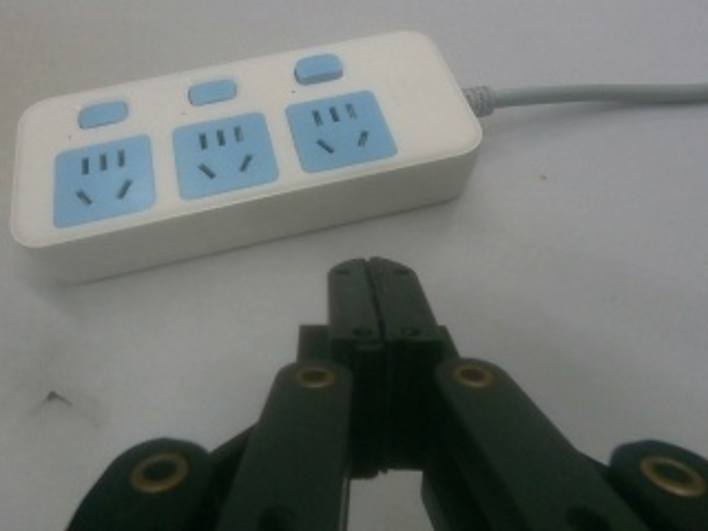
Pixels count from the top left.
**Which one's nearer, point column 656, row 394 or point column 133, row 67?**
Point column 656, row 394.

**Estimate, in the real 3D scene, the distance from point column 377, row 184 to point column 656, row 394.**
4.5 inches.

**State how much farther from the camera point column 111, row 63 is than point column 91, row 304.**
2.4 inches.

